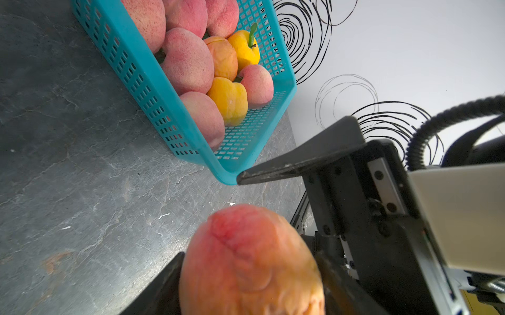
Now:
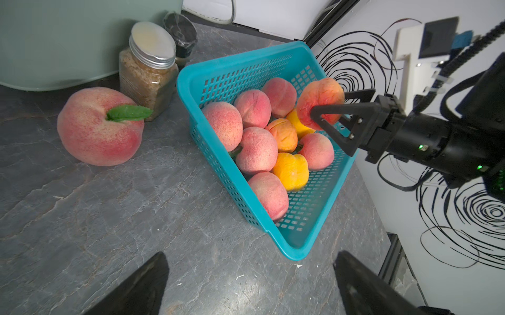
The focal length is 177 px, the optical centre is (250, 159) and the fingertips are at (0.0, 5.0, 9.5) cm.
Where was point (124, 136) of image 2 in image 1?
out of view
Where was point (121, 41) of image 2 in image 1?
out of view
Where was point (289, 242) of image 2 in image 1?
[225, 167]
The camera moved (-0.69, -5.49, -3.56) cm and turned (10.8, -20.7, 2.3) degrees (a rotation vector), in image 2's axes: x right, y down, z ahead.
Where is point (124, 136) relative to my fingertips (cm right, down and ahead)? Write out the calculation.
Same point in image 1: out of view, so can't triangulate
Estimated depth ~ 18.5 cm
Right of the camera ~ -13.3 cm
Down from the camera ~ -2.2 cm
Offset = (right, down, depth) - fingertips = (-13.3, -2.2, 18.5) - (0.0, 5.0, 9.5) = (-13.3, -7.2, 9.0) cm
Would the fingertips close on that exact spot? no
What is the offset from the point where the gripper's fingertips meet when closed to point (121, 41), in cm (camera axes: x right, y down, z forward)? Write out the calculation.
Same point in image 1: out of view, so can't triangulate
Estimated depth ~ 20.7 cm
Right of the camera ~ -15.1 cm
Down from the camera ~ -13.0 cm
Offset = (right, down, depth) - fingertips = (-15.1, -13.0, 20.7) - (0.0, 5.0, 9.5) = (-15.1, -18.0, 11.2) cm
Would the fingertips close on that exact spot? no
